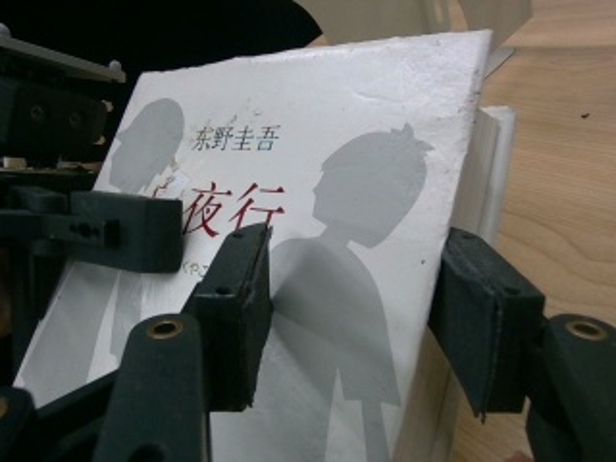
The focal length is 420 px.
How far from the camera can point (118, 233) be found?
0.502 feet

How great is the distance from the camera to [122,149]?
7.53 inches

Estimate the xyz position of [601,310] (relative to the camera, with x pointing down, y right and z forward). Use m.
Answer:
(0.031, 0.113, 0.158)

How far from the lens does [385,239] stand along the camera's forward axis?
92 millimetres

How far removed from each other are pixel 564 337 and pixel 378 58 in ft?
0.261

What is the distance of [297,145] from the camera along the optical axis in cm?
12.0

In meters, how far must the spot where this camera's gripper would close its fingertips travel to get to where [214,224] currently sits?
0.048

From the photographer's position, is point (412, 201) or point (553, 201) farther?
point (553, 201)

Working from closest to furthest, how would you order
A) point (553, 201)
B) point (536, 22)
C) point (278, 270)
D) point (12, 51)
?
point (278, 270) < point (12, 51) < point (553, 201) < point (536, 22)

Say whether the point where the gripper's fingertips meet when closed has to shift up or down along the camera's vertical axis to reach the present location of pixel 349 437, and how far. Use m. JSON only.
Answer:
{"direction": "down", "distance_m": 0.035}

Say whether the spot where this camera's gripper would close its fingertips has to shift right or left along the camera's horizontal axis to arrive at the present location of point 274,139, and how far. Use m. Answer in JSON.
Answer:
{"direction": "left", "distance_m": 0.021}

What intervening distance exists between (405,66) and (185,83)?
11.3 cm

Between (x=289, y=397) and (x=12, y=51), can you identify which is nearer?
(x=289, y=397)

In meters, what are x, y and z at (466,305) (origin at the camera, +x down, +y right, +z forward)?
(0.013, 0.029, 0.075)

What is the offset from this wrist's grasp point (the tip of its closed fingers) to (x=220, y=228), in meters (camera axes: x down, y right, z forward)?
(-0.007, -0.038, 0.020)

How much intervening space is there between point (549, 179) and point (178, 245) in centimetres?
18.7

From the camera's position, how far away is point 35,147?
0.606 feet

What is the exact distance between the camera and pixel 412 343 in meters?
0.082

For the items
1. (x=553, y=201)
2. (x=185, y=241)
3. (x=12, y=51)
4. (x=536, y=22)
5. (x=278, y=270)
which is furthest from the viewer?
(x=536, y=22)

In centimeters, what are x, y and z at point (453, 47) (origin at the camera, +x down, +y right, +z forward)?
(-4.3, 3.4, 9.6)

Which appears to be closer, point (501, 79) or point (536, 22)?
point (501, 79)

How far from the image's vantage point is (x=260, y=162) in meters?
0.129

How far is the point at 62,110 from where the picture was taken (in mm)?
188

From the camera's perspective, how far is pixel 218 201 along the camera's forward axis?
138mm

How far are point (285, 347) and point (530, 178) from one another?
0.604 ft

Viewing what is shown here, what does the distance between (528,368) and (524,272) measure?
5.22 inches

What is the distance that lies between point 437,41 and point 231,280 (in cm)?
7.4
